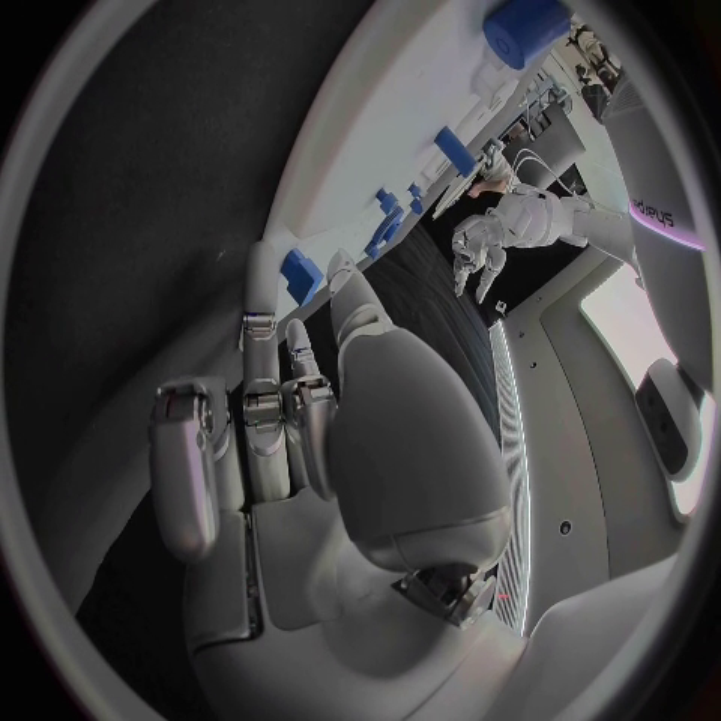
- Is it pixel column 460, row 304 or pixel column 214, row 338 that's farther from the camera?
- That's pixel column 460, row 304.
- Does pixel column 245, row 221 sit beyond the 1 inch mark from the camera?
- yes
- Tell me if pixel column 313, row 171 is nearer to the camera than 6.2 inches.
- yes
- Determine whether pixel column 487, row 350 is positioned farther from the camera than pixel column 511, row 308.
- no
- In this picture, how far from the camera is pixel column 265, row 217?
- The camera is 3 inches from pixel column 265, row 217.
- How far is pixel column 460, row 304 from pixel column 313, row 171?
- Just about 96 inches.
